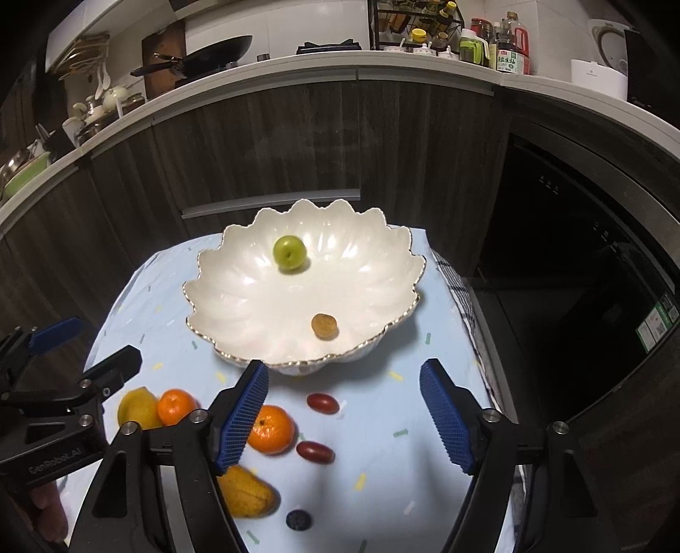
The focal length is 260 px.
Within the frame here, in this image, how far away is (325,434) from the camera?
21.8cm

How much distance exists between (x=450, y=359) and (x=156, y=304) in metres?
0.42

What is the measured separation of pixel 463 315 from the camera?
0.30 meters

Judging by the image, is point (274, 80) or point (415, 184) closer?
point (274, 80)

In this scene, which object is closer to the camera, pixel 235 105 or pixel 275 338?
pixel 275 338

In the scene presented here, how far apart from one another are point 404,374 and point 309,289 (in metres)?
0.17

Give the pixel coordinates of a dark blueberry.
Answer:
(298,520)

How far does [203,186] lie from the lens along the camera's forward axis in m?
0.65

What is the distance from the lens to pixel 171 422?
0.20 meters

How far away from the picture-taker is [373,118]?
53.6 centimetres

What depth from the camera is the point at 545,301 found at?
0.46 metres

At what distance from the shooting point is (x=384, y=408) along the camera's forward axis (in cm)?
23.1

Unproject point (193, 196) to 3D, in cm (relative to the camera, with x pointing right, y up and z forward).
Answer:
(-46.4, 29.9, 67.1)

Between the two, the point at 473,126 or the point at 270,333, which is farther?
the point at 473,126

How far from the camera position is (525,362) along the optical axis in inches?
21.29

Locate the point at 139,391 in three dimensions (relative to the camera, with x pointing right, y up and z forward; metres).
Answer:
(-0.217, -0.104, 0.201)

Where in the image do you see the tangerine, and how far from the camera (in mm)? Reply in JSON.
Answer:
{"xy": [272, 430], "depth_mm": 192}

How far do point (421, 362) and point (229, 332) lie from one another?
21.7 cm

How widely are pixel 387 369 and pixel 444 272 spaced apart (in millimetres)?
179
